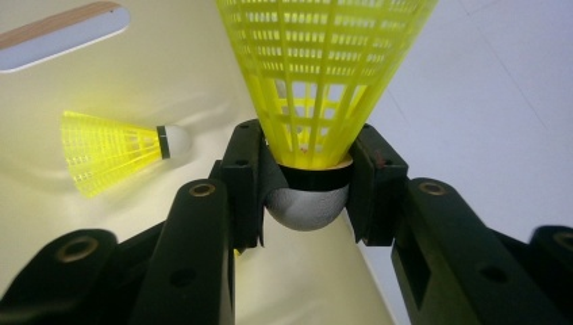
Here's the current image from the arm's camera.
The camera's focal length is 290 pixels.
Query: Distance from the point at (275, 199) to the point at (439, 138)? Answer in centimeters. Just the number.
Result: 23.0
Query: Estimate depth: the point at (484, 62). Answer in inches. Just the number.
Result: 11.4
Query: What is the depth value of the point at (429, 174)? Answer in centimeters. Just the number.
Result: 26.6
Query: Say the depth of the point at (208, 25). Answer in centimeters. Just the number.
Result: 27.2
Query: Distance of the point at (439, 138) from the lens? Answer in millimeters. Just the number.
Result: 273
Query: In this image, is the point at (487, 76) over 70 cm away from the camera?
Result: No
